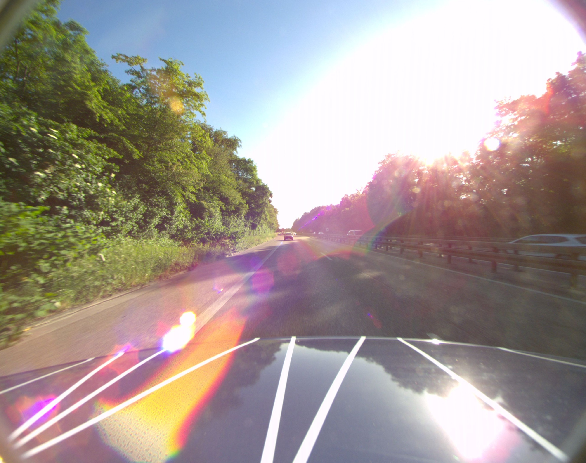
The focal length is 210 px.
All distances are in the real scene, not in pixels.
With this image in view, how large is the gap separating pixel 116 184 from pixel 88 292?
653 cm

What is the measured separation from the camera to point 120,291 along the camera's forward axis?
5.82 meters

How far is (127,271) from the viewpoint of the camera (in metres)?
6.22

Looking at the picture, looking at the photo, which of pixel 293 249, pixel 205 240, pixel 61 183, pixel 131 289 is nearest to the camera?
pixel 131 289

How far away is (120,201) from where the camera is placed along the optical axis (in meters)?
9.66

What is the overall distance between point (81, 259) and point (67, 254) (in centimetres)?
146

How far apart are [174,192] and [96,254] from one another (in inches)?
394

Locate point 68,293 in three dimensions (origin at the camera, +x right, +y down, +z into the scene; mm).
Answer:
(-5041, 1324, 4602)

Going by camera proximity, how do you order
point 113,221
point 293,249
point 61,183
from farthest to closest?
point 293,249
point 113,221
point 61,183

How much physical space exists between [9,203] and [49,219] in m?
0.89

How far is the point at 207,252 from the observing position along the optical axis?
11807 mm

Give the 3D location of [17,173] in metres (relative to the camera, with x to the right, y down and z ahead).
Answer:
(-8.00, -1.74, 5.94)

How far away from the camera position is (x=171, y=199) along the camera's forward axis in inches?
556

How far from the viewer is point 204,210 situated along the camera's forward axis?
20299 millimetres

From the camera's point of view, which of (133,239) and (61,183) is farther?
(133,239)

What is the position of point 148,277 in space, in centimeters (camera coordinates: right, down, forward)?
(-491, 148, 692)

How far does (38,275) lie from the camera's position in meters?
4.81

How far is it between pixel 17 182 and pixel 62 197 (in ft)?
3.70

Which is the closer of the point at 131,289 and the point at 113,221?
the point at 131,289

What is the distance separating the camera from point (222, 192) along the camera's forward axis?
28650mm

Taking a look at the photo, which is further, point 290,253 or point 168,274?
point 290,253

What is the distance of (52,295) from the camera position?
423 centimetres

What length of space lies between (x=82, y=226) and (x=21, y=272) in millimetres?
5671
